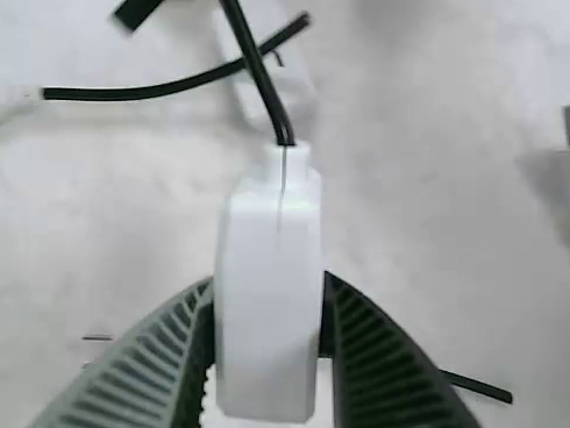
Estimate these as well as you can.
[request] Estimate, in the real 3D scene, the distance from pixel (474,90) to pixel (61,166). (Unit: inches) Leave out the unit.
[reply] 6.4
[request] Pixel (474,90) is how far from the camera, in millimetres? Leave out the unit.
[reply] 197
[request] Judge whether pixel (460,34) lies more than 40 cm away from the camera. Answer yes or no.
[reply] No.
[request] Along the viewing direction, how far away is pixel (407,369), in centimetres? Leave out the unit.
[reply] 9.5
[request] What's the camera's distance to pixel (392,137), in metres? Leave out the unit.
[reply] 0.201
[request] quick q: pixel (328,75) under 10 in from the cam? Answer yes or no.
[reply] Yes.
